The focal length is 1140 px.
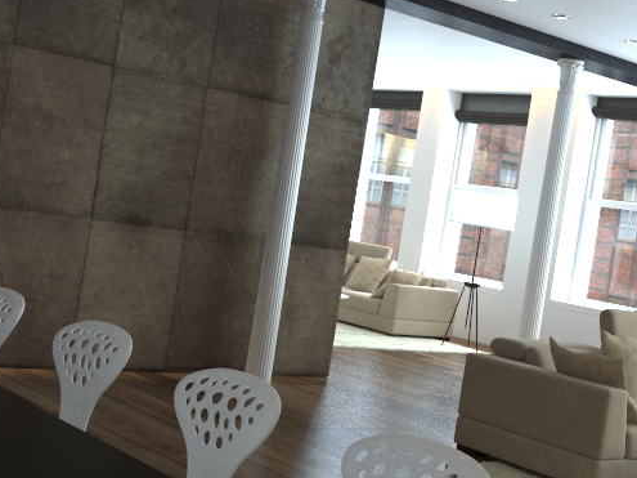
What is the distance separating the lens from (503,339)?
22.5 ft

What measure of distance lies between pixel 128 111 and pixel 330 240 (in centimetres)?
205

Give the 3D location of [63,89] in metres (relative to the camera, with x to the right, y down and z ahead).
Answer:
(-1.61, -0.95, 7.15)

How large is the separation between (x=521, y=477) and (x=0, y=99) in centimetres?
377

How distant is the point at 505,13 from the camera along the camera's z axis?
886 cm

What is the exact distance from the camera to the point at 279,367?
28.2 feet

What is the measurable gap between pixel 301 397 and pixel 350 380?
1.19 m

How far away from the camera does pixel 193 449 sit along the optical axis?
3.04 m

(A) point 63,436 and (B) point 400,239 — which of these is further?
(B) point 400,239

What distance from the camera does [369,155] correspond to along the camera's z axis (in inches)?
621

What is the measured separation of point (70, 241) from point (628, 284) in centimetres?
717

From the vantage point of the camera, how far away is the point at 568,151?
12823mm

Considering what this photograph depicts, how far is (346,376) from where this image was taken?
9.12 m

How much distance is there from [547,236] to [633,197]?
298 centimetres

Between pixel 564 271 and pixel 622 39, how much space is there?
165 inches

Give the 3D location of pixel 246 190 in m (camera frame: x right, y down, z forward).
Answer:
(-0.52, -0.35, 8.19)

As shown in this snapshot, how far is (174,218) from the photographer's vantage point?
7815 mm

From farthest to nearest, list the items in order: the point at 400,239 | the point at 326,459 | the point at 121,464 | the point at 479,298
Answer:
the point at 400,239, the point at 479,298, the point at 326,459, the point at 121,464

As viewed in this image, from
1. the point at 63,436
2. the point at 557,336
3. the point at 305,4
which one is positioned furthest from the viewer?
the point at 557,336

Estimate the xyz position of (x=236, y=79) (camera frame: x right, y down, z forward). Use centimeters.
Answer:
(-58, -113, 801)

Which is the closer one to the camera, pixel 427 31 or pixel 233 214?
pixel 233 214

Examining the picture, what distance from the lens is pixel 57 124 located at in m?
7.15

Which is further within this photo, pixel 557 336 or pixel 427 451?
pixel 557 336
